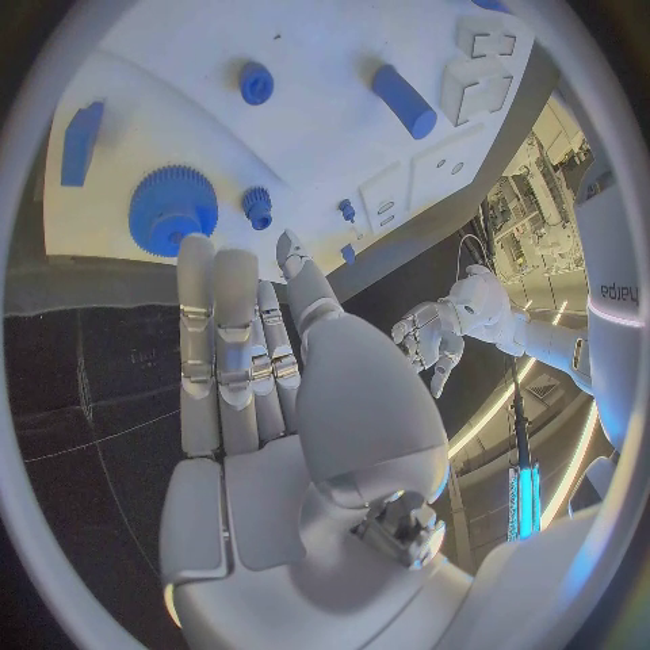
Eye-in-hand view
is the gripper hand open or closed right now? The hand is open, with its fingers extended.
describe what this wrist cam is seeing A grey robotic hand reaches toward a white surface holding blue gears and other blue parts, with another robot hand and arm off to the right.
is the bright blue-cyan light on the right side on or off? on, glowing
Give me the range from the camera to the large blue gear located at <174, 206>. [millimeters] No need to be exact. approx. 75 mm
